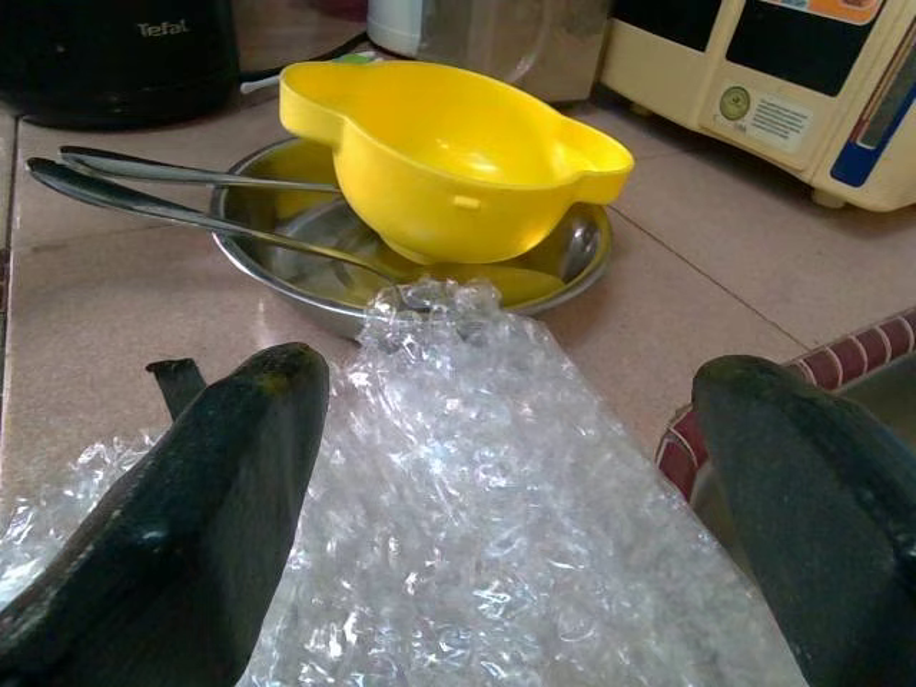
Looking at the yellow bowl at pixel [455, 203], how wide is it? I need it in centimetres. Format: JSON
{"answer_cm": 12.5}
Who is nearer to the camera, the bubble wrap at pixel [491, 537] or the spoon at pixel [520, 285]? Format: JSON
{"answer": "bubble wrap"}
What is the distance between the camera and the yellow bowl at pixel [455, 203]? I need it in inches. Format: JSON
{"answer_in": 8.0}
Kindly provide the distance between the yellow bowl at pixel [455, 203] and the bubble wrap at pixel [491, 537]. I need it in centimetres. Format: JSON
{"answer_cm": 12.8}
